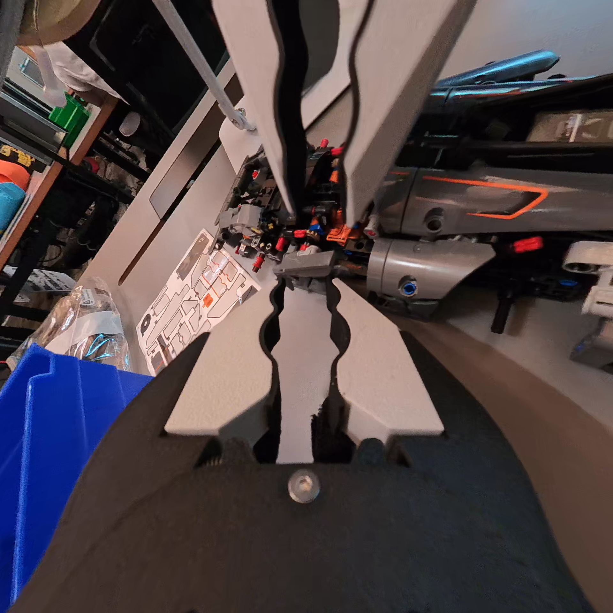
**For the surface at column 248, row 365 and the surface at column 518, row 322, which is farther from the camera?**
the surface at column 518, row 322

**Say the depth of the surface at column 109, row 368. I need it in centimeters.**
19.7 centimeters

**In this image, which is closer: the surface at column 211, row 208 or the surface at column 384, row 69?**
the surface at column 384, row 69

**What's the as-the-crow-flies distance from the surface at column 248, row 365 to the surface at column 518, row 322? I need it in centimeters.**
12.3 centimeters

